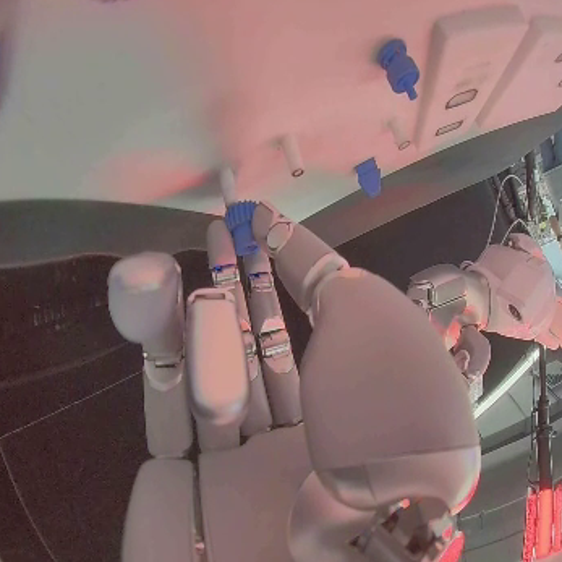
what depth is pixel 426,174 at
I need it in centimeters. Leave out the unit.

25.7

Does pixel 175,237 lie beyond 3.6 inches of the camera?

Yes.

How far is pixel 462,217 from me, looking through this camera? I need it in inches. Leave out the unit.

19.9

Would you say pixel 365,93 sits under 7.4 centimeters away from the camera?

No.

